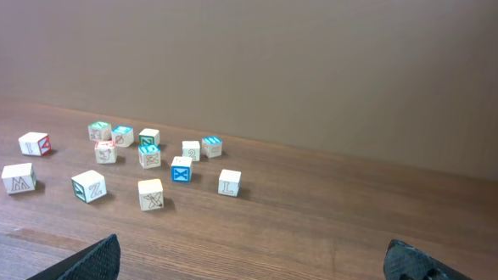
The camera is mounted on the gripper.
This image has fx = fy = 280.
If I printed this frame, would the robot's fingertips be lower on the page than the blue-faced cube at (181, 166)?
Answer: yes
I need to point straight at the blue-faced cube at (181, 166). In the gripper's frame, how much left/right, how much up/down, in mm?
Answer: 117 millimeters to the left, 134 millimeters down
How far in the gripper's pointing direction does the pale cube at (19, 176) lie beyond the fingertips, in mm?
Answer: about 248 millimeters
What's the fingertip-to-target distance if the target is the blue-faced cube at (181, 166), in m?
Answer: about 0.366 meters
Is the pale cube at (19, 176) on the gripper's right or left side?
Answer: left
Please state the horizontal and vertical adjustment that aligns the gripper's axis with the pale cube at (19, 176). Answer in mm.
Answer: 319 millimeters to the left, 113 millimeters down
